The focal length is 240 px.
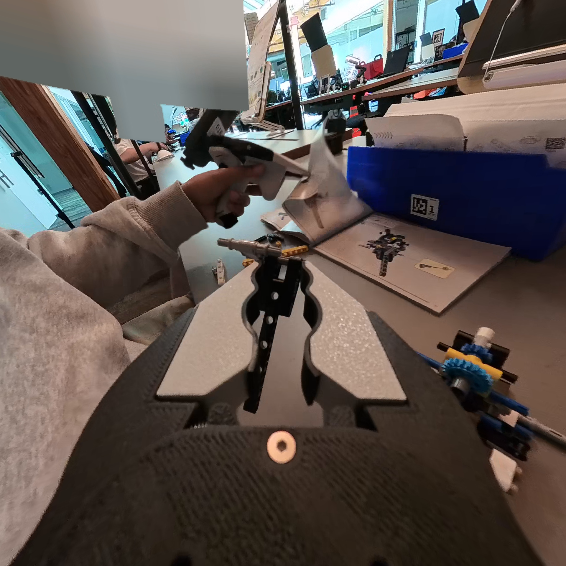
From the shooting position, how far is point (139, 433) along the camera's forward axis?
5.5 centimetres

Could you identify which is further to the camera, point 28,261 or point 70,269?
point 70,269

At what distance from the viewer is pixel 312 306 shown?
4.04 inches

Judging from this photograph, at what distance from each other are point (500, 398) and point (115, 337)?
31.0 centimetres

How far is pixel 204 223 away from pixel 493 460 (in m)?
0.366

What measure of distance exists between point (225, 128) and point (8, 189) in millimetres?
5210

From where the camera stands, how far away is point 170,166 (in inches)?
50.43

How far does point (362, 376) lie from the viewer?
69 mm

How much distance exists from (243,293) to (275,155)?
30.9 cm

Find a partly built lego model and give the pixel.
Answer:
[471,373]

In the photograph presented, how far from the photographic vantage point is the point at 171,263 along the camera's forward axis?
1.177 feet

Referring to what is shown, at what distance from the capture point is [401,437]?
5.5 cm

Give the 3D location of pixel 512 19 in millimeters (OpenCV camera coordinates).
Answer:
(314, -361, 325)

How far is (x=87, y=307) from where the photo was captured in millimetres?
244

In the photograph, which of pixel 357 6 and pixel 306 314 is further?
pixel 357 6

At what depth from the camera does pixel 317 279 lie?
4.48 inches

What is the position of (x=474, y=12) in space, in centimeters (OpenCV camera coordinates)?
(242.7, -342.0, 300.6)

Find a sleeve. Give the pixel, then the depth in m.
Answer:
(92, 260), 0.306 m

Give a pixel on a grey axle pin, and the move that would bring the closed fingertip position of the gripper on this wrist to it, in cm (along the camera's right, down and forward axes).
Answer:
(248, 246), offset (-2.0, -0.7, -1.4)

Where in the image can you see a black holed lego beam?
[269,309]

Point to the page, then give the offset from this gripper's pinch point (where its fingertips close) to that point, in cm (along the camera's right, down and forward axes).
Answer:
(324, 171), offset (6.2, -15.1, 19.9)

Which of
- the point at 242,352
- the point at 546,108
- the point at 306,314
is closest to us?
the point at 242,352

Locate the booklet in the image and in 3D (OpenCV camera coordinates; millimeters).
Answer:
(407, 260), at (150, -27, 286)
